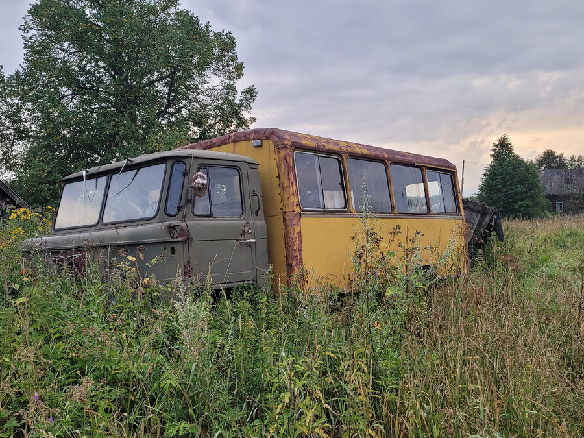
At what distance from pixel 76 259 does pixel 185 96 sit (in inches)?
915

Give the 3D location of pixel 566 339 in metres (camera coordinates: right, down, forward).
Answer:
(2.69, 1.18, 4.79)

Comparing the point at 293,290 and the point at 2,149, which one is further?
the point at 2,149

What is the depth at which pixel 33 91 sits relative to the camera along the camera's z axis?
2357 centimetres

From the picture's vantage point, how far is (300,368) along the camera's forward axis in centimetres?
301

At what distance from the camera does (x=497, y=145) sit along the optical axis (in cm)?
4657

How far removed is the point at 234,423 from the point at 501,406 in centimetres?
189

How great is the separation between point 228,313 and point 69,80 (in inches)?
957

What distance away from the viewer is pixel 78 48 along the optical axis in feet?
80.5

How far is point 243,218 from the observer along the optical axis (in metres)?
5.62

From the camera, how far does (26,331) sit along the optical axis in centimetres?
315

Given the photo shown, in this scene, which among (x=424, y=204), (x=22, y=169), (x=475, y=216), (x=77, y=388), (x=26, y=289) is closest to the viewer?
(x=77, y=388)

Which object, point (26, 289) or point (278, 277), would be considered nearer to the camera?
point (26, 289)

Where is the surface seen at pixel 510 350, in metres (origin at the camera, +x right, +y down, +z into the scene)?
(1.86, 1.12, 4.14)

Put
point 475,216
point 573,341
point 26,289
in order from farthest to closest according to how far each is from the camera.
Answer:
1. point 475,216
2. point 573,341
3. point 26,289

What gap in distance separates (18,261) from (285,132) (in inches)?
137

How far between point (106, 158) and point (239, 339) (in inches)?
841

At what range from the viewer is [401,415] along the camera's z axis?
3207 mm

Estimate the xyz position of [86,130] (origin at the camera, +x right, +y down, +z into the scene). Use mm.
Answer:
(-9859, -4264, 22945)

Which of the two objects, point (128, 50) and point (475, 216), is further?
point (128, 50)

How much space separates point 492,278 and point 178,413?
5076 mm

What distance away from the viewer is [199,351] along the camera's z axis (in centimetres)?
299

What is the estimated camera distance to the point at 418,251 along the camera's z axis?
4.46m
